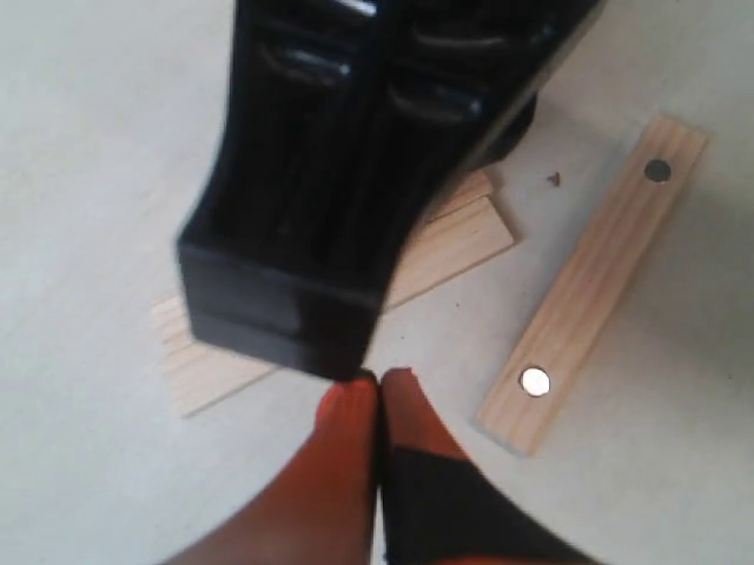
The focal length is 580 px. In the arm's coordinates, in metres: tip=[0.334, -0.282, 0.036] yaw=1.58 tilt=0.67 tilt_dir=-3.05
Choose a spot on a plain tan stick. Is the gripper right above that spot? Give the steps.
Plain tan stick: pixel (582, 299)
Where the gripper would land: (391, 419)
Offset right in the image ≈ 0.055 m
Offset up in the image ≈ 0.033 m
Image right, in the arm's axes = (cos(yaw), sin(yaw)) = (cos(1.58), sin(1.58)) = (-0.009, 1.000)
Image up, in the arm's axes = (-sin(yaw), cos(yaw)) = (-1.000, -0.009)
Move = offset right × image right + offset up × image up = 0.055 × (-0.009, 1.000) + 0.033 × (-1.000, -0.009) = (-0.033, 0.055) m
Target = tip + move = (0.334, -0.282) + (-0.033, 0.055) = (0.301, -0.227) m
Distance to move = √((-0.033)² + 0.055²) = 0.064 m
Lined up (within 0.02 m)? 0.064 ≥ 0.02, so no
